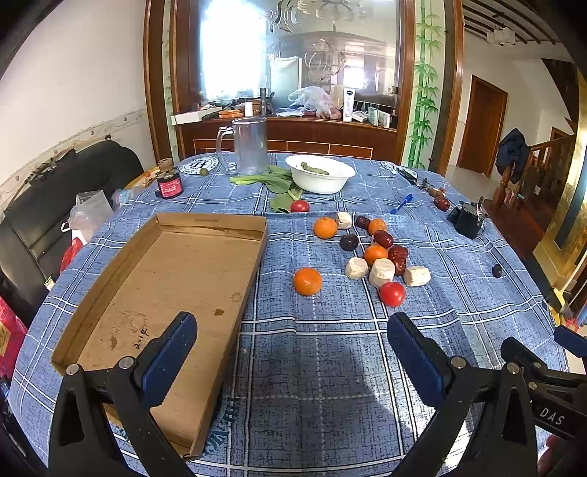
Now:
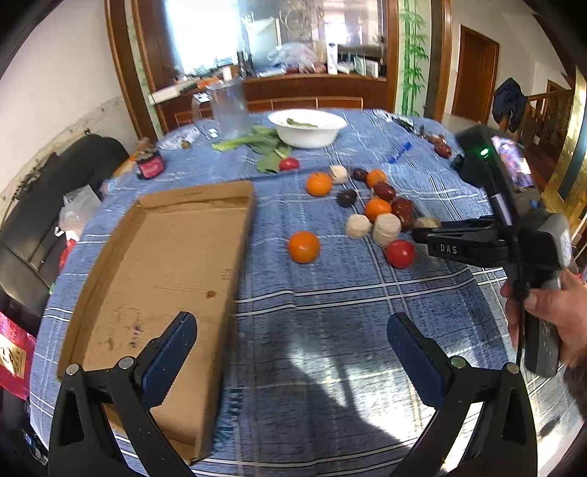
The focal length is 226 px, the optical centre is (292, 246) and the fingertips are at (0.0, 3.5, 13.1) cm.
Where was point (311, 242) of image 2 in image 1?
[314, 278]
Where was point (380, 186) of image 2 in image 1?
[380, 234]
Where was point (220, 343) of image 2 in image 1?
[224, 356]
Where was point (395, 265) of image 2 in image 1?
[387, 304]
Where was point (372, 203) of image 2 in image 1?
[371, 248]
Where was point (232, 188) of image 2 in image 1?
[246, 221]
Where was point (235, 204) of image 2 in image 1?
[248, 236]
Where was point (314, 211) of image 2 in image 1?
[319, 251]
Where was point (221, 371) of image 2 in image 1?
[222, 381]
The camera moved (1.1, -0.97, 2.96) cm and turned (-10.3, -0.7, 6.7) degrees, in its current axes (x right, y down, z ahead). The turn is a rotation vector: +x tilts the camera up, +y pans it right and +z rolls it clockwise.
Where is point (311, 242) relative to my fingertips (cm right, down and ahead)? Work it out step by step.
Match in image 1: (314, 278)
Lens distortion: small
With the camera's turn undone = (314, 278) rotated by (10.3, 0.7, -6.7) degrees = (318, 234)
Disparity in y = 234 - 242 = -8 px, too small to triangulate
Depth ≈ 22.7 cm
Right of the camera = (x - centre x) * depth / focal length = (311 - 292) * 22.7 / 226 = 1.9 cm
Down from the camera = (y - centre y) * depth / focal length = (242 - 246) * 22.7 / 226 = -0.4 cm
From the fingertips = (right, down, depth) - fingertips = (1.9, -0.4, 22.7) - (0.0, 3.5, 13.1) = (1.9, -3.9, 9.6) cm
Is that point where the fingertips would close? no
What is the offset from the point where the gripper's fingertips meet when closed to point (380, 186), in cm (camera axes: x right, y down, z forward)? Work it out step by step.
Match in image 1: (380, 234)
Lens distortion: small
With the camera's turn undone = (380, 234) rotated by (10.3, 0.7, -6.7) degrees = (381, 181)
Disparity in y = 181 - 186 = -5 px, too small to triangulate
Depth ≈ 25.0 cm
Right of the camera ≈ 10.6 cm
Down from the camera ≈ -7.2 cm
From the fingertips = (right, down, depth) - fingertips = (10.6, -7.2, 25.0) - (0.0, 3.5, 13.1) = (10.6, -10.7, 11.9) cm
Is that point where the fingertips would close? no
